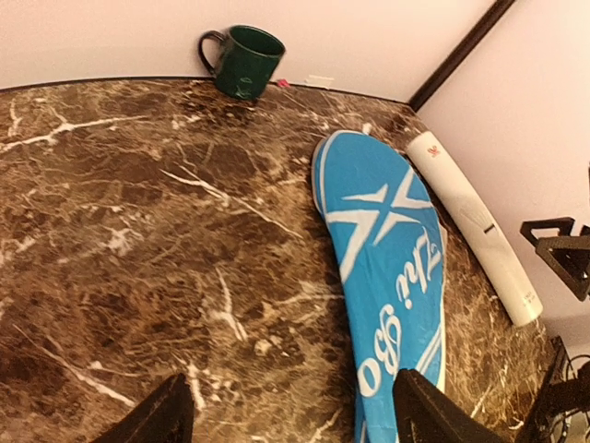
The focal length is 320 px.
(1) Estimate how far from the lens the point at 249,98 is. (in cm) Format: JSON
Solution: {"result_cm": 44.5}
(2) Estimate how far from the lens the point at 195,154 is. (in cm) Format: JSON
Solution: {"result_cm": 35.0}
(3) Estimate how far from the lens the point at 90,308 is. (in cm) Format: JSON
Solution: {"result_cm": 21.8}
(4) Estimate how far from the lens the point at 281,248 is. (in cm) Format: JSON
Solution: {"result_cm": 33.3}
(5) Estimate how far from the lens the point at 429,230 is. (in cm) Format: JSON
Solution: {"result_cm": 41.8}
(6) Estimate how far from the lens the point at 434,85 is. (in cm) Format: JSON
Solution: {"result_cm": 72.7}
